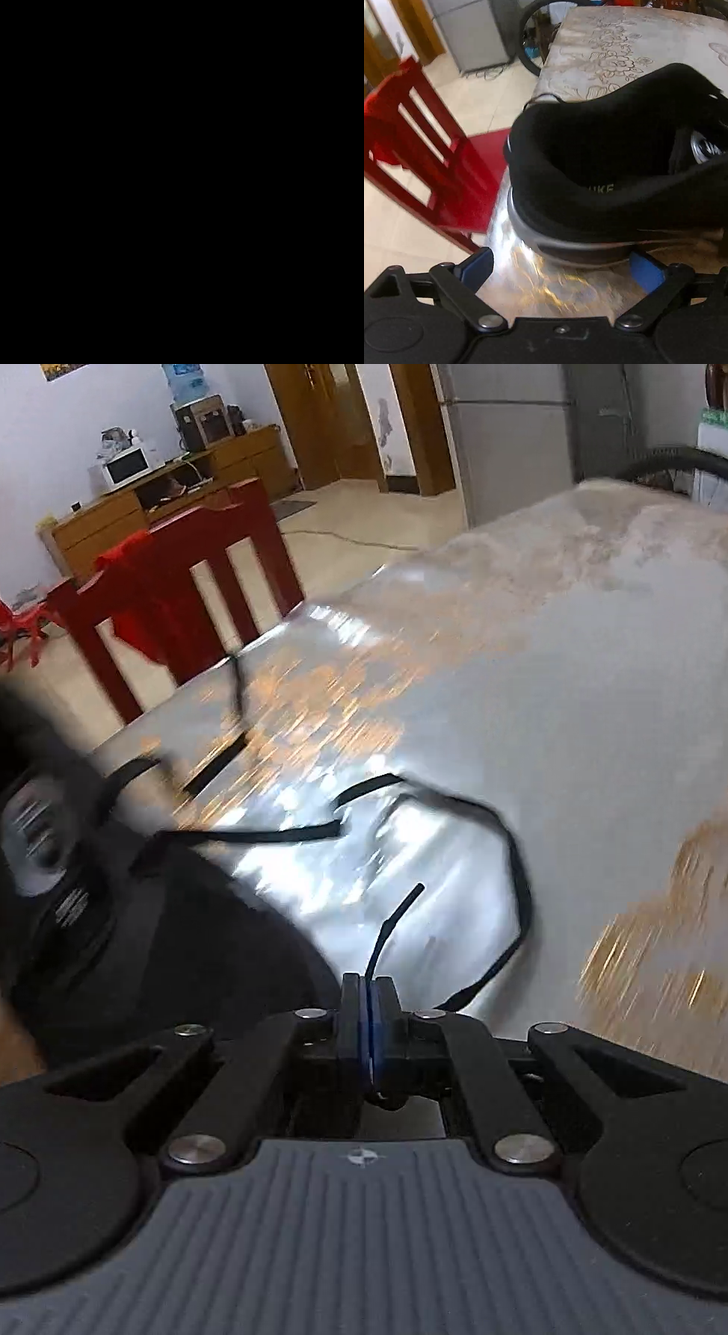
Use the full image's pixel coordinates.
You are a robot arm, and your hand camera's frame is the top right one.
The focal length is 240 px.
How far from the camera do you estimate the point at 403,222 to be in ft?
4.10

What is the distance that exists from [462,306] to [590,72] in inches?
13.84

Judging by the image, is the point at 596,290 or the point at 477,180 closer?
the point at 596,290

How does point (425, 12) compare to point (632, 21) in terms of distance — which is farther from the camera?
point (425, 12)

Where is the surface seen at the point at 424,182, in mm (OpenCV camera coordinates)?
(-365, -1, 648)

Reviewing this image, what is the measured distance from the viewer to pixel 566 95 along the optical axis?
307 millimetres

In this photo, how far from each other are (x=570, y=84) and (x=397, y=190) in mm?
494

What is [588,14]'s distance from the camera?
51.1 cm

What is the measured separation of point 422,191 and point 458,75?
4.455 ft

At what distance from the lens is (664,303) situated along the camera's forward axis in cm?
6.2

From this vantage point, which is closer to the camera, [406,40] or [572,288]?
[572,288]

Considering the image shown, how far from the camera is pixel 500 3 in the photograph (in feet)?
4.97

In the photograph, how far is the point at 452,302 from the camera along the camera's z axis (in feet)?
0.21

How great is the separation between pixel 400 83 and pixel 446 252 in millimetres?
834

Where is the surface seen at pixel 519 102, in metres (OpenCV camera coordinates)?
(-0.189, -0.558, 1.595)

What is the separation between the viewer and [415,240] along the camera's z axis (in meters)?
1.16

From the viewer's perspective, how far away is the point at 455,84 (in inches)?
78.62
